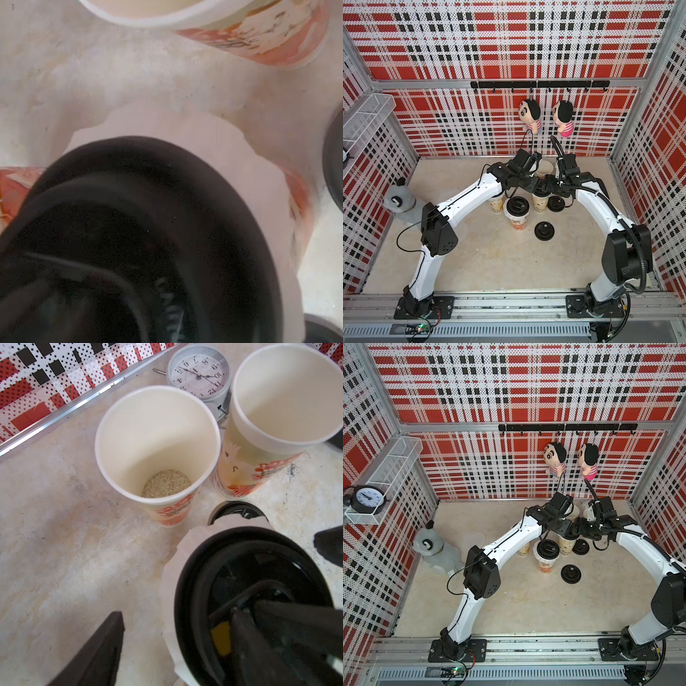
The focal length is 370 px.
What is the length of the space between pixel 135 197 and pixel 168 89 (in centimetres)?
22.0

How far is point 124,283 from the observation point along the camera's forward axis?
9.6 centimetres

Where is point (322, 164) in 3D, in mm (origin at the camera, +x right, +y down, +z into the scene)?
(104, -5, 248)

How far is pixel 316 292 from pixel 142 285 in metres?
0.200

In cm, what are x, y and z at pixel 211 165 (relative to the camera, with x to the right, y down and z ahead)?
(1.1, -0.2, 10.0)

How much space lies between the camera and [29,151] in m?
0.386

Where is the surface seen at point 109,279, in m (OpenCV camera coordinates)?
(-0.014, 0.024, 0.098)

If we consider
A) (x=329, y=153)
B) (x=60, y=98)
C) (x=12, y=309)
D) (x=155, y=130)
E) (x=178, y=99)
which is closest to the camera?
(x=12, y=309)

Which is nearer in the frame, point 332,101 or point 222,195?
point 222,195

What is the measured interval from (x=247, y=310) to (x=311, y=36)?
154 mm

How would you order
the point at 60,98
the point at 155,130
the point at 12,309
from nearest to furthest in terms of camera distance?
the point at 12,309
the point at 155,130
the point at 60,98

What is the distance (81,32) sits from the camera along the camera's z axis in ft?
1.135

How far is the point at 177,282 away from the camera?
9.2 centimetres

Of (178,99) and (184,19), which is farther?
(178,99)

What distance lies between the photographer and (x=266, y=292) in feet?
0.308

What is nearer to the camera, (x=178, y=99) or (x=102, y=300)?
(x=102, y=300)

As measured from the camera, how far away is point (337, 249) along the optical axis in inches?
9.72

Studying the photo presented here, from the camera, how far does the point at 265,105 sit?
0.264 meters

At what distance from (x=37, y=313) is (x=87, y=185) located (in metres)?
0.029

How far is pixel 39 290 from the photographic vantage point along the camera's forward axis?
0.096 metres

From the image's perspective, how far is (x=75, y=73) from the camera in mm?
353

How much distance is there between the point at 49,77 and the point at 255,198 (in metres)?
0.317
